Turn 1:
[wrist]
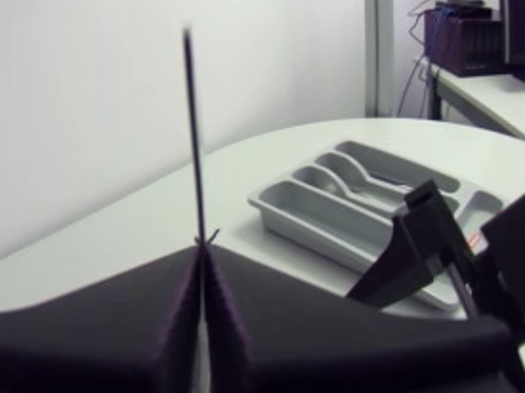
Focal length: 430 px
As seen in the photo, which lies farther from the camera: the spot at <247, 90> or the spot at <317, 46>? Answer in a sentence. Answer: Out of the spot at <247, 90> and the spot at <317, 46>, the one further from the camera is the spot at <317, 46>.
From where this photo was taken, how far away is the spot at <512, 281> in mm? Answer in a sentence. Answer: The estimated depth of the spot at <512, 281> from the camera is 141 mm.
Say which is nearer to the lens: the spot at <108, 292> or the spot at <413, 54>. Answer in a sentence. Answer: Of the spot at <108, 292> and the spot at <413, 54>, nearest the camera position is the spot at <108, 292>.
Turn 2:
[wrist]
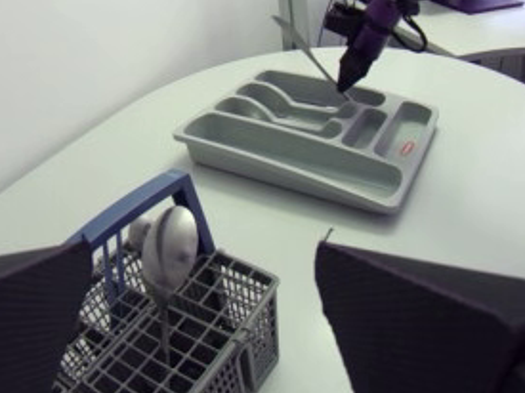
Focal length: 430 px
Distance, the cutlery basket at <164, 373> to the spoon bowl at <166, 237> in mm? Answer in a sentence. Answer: As the crow flies, the cutlery basket at <164, 373> to the spoon bowl at <166, 237> is 98 mm.
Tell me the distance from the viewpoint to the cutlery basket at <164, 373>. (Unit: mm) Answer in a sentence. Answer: The camera's distance to the cutlery basket at <164, 373> comes out to 278 mm.
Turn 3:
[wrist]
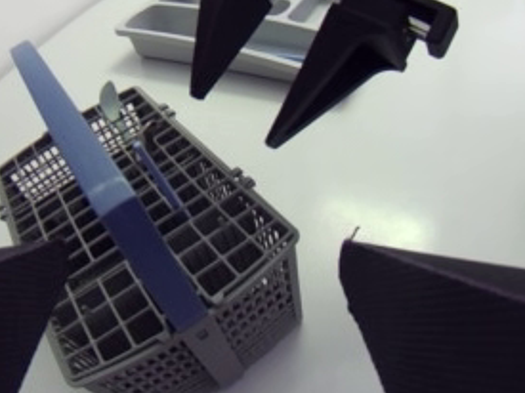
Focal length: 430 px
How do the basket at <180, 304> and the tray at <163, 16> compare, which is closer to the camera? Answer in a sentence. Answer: Of the basket at <180, 304> and the tray at <163, 16>, the one in front from the camera's view is the basket.
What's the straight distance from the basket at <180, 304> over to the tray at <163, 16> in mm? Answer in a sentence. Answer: Measured point to point, the basket at <180, 304> and the tray at <163, 16> are 558 mm apart.
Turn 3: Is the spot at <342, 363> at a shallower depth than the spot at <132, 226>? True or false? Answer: false
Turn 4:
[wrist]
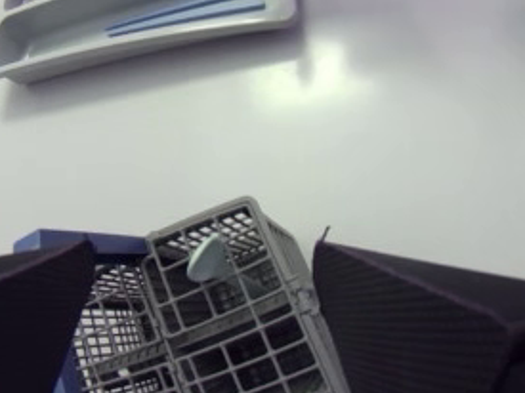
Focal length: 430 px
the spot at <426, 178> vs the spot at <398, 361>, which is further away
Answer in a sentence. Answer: Out of the spot at <426, 178> and the spot at <398, 361>, the one further from the camera is the spot at <426, 178>.
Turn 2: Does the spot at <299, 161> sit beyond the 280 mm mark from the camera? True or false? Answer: true
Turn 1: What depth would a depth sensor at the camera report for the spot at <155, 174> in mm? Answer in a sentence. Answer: Relative to the camera, the spot at <155, 174> sits at a depth of 884 mm.
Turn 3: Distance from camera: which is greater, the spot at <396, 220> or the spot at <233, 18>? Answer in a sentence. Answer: Between the spot at <396, 220> and the spot at <233, 18>, the one lying at greater depth is the spot at <396, 220>.
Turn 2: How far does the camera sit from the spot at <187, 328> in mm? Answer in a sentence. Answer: The spot at <187, 328> sits 313 mm from the camera.
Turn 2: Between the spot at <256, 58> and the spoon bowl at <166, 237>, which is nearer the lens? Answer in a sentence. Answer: From the camera's viewpoint, the closer of the spoon bowl at <166, 237> and the spot at <256, 58> is the spoon bowl at <166, 237>.
